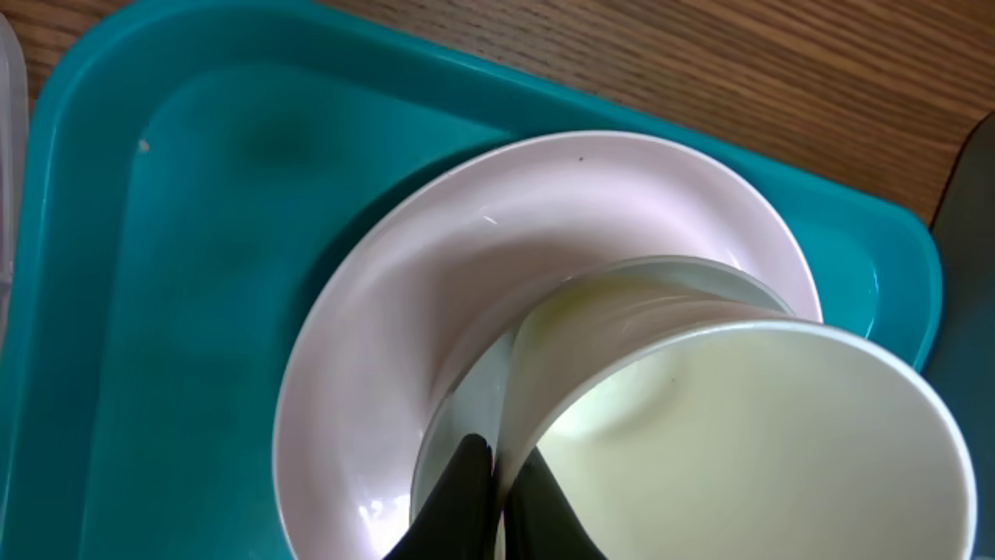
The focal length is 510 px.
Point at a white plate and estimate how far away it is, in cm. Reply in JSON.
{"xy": [576, 201], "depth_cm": 15.6}
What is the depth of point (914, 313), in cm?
20.4
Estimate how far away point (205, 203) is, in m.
0.14
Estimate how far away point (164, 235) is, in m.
0.14
